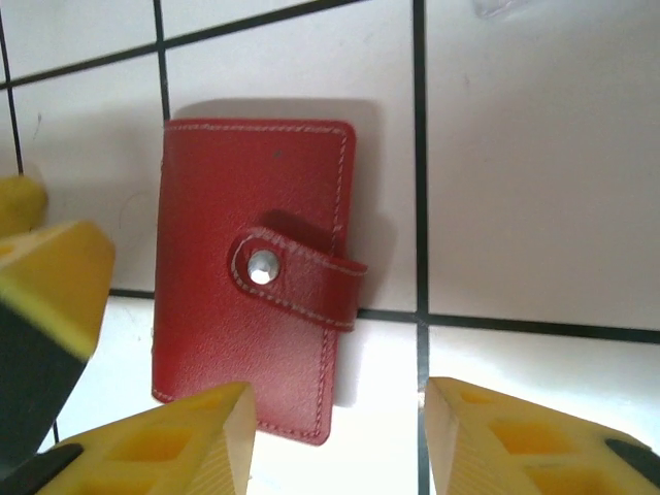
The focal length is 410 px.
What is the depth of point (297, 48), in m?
0.134
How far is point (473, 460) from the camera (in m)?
0.063
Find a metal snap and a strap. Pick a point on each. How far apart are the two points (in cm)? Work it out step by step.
Metal snap: at (263, 267), depth ~ 12.8 cm
Strap: at (309, 285), depth ~ 12.4 cm
Gap across the image ~ 1.6 cm
Depth gap = 12.8 - 12.4 = 0.4 cm
Straight-line distance = sqrt(gap across the image**2 + depth gap**2) = sqrt(1.6**2 + 0.4**2) = 1.6 cm
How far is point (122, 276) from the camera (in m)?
0.183
